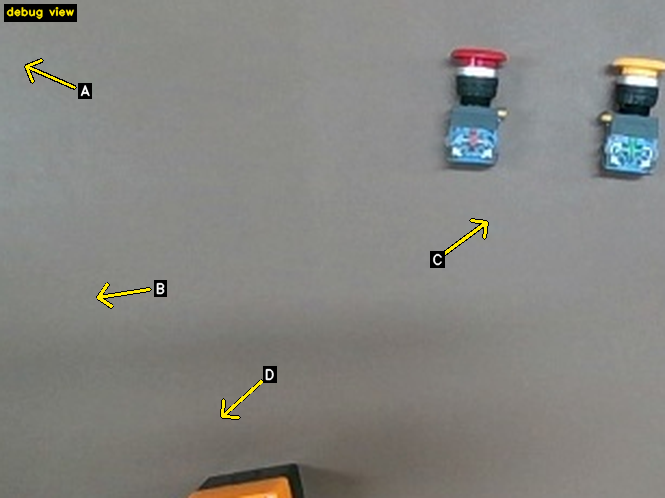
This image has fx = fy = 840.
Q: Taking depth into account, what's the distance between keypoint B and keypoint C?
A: Approximately 0.291 m.
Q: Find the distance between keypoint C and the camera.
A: Its depth is about 0.595 m.
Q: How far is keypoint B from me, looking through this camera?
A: The depth is 0.654 m.
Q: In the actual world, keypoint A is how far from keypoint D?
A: That's roughly 0.288 m.
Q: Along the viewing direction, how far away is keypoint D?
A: It's about 0.644 m away.
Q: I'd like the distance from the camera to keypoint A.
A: Approximately 0.650 m.
